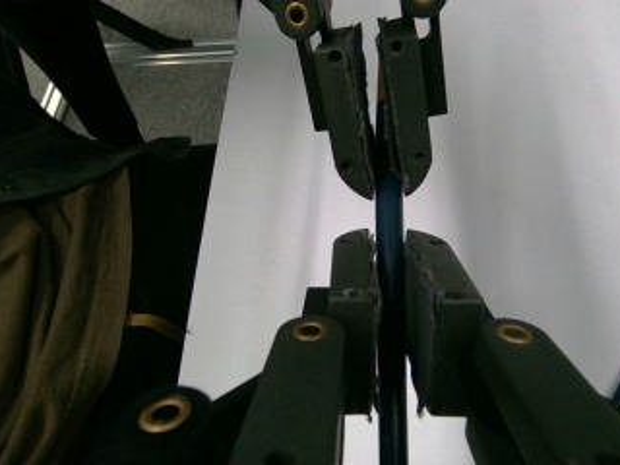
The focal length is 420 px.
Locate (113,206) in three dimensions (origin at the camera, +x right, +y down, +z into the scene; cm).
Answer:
(-17.6, -2.4, 39.4)

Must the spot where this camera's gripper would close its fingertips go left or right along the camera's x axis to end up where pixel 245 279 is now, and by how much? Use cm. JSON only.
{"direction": "left", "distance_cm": 5.4}

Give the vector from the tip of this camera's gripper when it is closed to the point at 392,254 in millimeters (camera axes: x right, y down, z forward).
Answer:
(0, -2, -21)

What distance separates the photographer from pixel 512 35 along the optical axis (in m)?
0.277

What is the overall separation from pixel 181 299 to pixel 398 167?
300 millimetres

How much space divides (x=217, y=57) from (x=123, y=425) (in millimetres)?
1277

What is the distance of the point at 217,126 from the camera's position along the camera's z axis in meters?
1.104

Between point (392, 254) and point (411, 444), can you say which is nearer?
point (392, 254)

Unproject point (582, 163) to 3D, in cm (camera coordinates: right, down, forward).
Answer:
(15.7, -4.0, 22.9)

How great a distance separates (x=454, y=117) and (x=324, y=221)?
0.349 ft

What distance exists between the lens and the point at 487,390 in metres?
0.063

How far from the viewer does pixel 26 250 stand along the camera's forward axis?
32.4cm

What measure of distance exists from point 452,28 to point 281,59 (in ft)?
0.403

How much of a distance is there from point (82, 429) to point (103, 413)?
0.016 meters

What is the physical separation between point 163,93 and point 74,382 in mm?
1047

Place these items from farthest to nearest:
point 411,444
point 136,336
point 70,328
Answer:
point 136,336
point 70,328
point 411,444

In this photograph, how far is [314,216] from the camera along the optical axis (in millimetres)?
247

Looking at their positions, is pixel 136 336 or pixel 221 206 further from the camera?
pixel 136 336

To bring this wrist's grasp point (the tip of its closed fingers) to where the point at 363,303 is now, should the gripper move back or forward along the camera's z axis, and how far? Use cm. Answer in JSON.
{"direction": "back", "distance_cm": 4.3}

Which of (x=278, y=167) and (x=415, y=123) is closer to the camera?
(x=415, y=123)

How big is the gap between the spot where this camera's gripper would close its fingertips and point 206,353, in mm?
146

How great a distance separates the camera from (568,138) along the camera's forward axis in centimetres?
23.7

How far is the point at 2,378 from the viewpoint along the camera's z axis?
29.0 cm

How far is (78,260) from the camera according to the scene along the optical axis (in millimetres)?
342

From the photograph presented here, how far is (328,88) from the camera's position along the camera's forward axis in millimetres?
100

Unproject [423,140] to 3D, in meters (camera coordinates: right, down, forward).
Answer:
(0.028, -0.023, 0.103)

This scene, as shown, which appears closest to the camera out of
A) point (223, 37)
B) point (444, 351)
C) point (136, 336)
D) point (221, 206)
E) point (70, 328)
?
point (444, 351)
